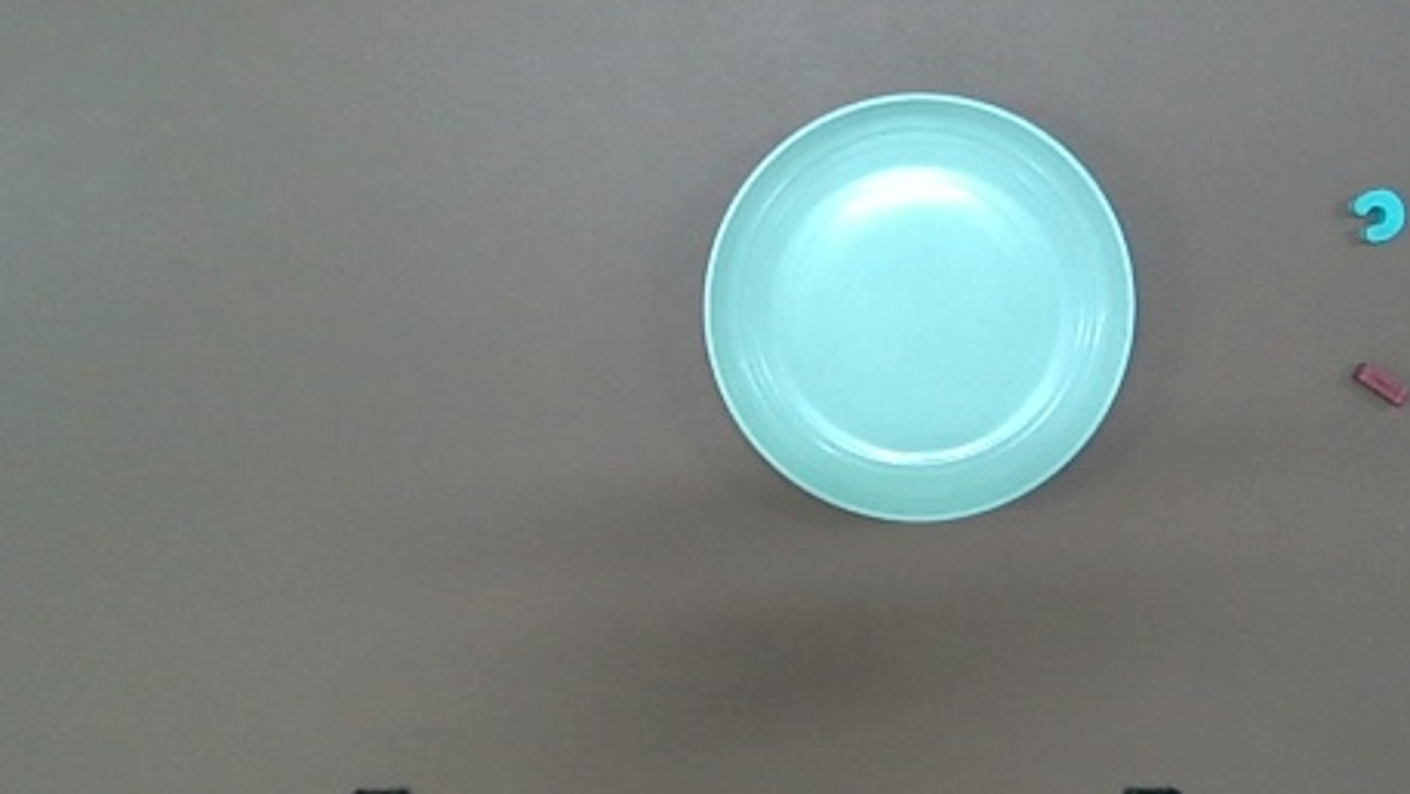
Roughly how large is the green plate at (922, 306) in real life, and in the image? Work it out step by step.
Physical span ~ 19.7 cm
Opposite edges: (706, 307), (1134, 307)
Span in pixels = 1134 - 706 = 428 px
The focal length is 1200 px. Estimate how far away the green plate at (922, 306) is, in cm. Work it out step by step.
Depth = focal length * physical span / span in pixels = 1200 * 19.7 / 428 = 55.2 cm
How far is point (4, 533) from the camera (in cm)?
58.6
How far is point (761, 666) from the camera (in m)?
0.593
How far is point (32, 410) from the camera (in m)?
0.579
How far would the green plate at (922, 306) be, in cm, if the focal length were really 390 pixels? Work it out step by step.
Depth = focal length * physical span / span in pixels = 390 * 19.7 / 428 = 18.0 cm
